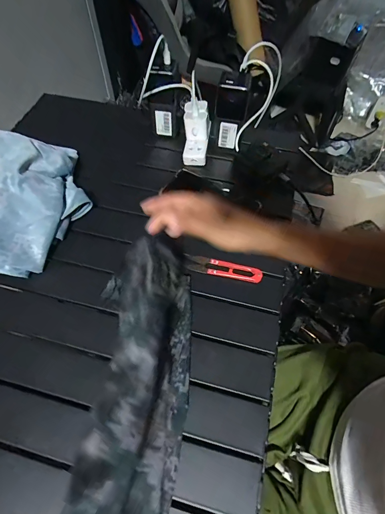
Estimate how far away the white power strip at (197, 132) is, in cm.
55.0
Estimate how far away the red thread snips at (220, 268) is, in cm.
44.1
